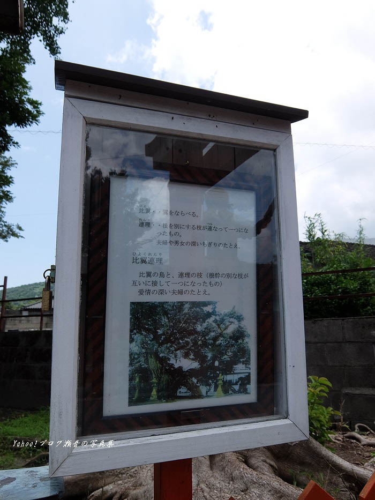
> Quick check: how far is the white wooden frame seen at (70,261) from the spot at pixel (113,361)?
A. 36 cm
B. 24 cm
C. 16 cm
C
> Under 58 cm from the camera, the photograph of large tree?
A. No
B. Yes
A
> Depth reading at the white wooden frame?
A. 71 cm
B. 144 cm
A
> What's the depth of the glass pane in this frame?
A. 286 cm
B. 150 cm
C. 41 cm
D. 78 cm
D
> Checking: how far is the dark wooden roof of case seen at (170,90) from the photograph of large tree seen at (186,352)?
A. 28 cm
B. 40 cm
B
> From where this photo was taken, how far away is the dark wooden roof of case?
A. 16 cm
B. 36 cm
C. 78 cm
C
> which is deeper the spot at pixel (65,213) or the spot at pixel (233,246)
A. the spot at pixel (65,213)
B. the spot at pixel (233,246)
B
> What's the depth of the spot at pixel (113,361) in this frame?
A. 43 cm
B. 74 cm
B
